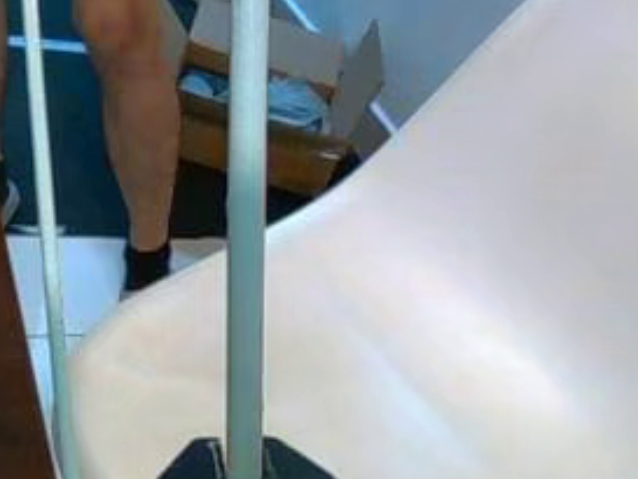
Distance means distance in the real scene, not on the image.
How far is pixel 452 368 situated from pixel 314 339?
0.118 meters

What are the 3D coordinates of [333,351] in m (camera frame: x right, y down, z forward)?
(0.010, 0.093, 0.808)

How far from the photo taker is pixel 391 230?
2.819 ft

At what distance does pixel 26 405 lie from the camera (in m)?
0.225

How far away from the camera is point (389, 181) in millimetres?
858

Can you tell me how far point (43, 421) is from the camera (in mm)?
224

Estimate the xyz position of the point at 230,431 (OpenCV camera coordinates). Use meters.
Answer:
(-0.009, 0.020, 0.097)

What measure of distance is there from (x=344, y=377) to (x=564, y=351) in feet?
0.577

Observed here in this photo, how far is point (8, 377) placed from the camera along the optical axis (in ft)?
0.755

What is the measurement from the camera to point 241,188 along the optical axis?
0.103 meters

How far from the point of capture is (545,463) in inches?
30.31

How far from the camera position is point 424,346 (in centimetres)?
82.9

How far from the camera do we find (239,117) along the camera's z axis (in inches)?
3.96

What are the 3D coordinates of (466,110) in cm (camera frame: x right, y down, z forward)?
(11.6, -10.4, 82.8)
